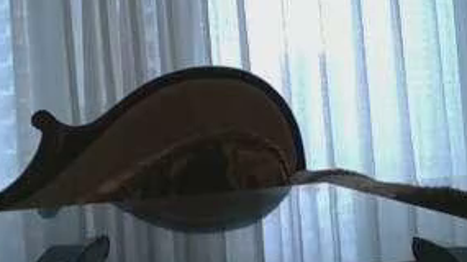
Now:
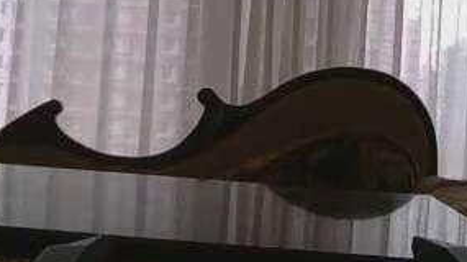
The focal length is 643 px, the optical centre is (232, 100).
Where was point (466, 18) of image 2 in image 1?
[307, 6]
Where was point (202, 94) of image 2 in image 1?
[37, 117]
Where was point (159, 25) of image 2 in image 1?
out of view
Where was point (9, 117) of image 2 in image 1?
out of view
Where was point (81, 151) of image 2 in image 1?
out of view
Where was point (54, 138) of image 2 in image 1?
out of view
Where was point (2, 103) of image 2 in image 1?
out of view
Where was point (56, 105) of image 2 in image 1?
out of view
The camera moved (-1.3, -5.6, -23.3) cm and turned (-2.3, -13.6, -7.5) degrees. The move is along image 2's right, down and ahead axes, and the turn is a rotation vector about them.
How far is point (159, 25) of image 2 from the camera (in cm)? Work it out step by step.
Match in image 1: out of view, so can't triangulate
Estimated depth ≈ 284.7 cm
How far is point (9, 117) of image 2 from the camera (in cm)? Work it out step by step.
Match in image 1: out of view, so can't triangulate
Estimated depth ≈ 286.0 cm
